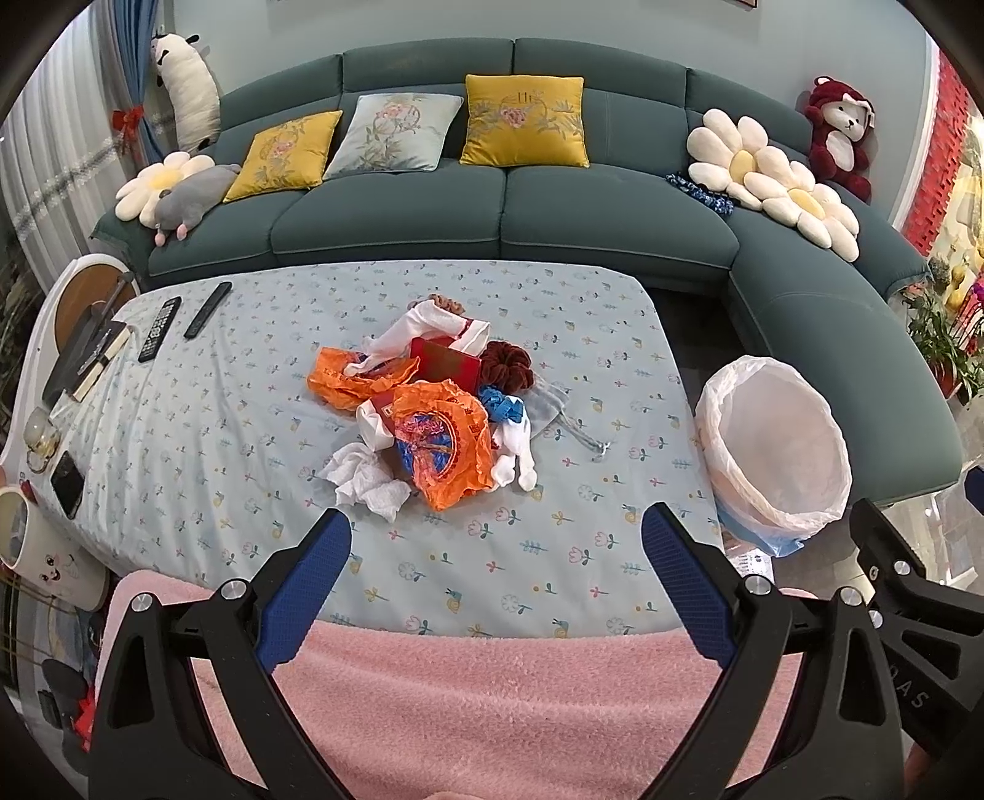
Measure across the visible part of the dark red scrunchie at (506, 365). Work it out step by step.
Real span ≈ 5.9 cm
Edge pixels: (481, 367), (530, 368)
Apparent span = √((530 − 481)² + (368 − 367)²) = 49 px
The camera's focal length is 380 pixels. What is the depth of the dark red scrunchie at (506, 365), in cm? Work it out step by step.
Depth = focal length × real span / apparent span = 380 × 5.9 / 49 = 45.8 cm
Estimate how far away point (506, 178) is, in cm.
108.1
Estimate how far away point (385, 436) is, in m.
0.353
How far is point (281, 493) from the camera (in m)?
0.365
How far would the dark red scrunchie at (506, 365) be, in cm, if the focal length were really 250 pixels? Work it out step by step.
Depth = focal length × real span / apparent span = 250 × 5.9 / 49 = 30.1 cm
